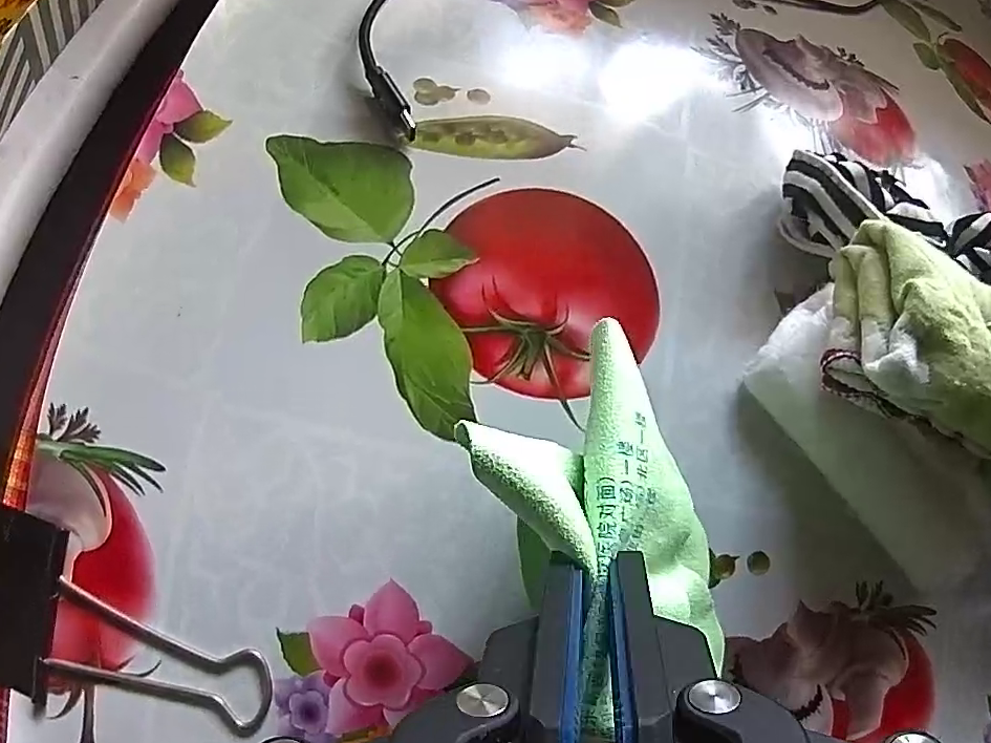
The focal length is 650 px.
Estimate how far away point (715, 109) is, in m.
0.229
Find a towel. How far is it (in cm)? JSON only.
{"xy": [920, 491], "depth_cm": 18.5}
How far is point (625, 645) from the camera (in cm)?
9.4
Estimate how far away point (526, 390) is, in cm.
17.7
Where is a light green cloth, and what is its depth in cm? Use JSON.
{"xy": [611, 496], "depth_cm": 12.6}
